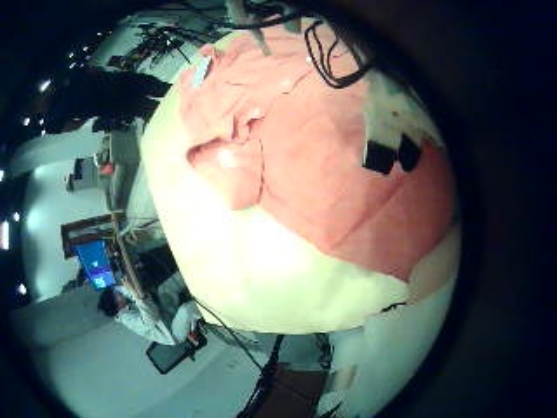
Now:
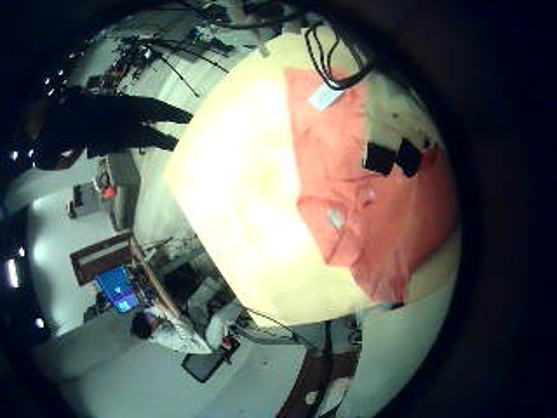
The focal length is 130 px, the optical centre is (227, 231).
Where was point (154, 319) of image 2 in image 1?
[121, 298]
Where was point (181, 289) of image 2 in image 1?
[157, 274]
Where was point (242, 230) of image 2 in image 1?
[188, 196]
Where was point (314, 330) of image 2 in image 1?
[278, 341]
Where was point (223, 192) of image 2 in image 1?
[177, 153]
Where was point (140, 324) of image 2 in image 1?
[106, 301]
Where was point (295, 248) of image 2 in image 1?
[238, 218]
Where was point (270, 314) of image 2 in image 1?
[216, 309]
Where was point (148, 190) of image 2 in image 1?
[145, 172]
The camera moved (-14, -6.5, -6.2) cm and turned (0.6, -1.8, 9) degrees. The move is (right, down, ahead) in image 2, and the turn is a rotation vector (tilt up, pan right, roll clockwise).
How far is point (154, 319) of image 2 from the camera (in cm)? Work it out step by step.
Match in image 1: (121, 298)
Lens distortion: too large to triangulate
Estimated depth ≈ 97.0 cm
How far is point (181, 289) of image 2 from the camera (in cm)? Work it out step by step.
Match in image 1: (157, 274)
Lens distortion: too large to triangulate
Estimated depth ≈ 185.5 cm
